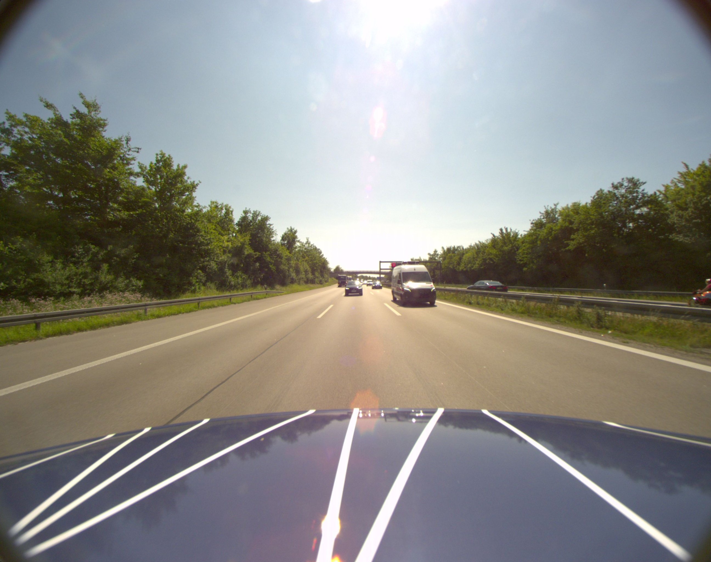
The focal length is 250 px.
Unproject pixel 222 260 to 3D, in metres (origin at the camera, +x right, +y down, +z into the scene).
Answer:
(-14.19, -2.51, 26.44)

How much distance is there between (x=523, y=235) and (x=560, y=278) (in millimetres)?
14935

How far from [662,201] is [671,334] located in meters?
33.5

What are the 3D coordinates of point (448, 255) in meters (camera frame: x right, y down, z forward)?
(28.97, -8.92, 79.30)

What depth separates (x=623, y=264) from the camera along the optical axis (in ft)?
90.4

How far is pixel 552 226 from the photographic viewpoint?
36.0 metres

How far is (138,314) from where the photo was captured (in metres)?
13.4

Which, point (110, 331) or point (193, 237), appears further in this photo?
point (193, 237)

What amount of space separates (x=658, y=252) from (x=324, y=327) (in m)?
34.0

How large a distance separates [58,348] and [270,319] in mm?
6339

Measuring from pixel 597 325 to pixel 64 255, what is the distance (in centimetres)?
2363

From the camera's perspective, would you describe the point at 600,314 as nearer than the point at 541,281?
Yes

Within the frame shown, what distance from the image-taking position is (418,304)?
53.2ft

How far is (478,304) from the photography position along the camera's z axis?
14227 millimetres

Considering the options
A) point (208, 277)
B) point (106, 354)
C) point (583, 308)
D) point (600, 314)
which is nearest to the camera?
point (106, 354)

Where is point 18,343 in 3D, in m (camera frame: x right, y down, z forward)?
(-10.00, 1.75, 7.38)

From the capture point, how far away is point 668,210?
74.0ft

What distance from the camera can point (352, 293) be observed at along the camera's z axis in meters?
26.7

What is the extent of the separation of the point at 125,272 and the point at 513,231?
187ft

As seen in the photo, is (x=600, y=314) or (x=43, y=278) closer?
(x=600, y=314)

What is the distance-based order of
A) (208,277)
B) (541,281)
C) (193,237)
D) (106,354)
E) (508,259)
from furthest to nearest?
(508,259), (541,281), (208,277), (193,237), (106,354)

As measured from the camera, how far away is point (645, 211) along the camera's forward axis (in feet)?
90.1

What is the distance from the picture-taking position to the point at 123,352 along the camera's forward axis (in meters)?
6.42
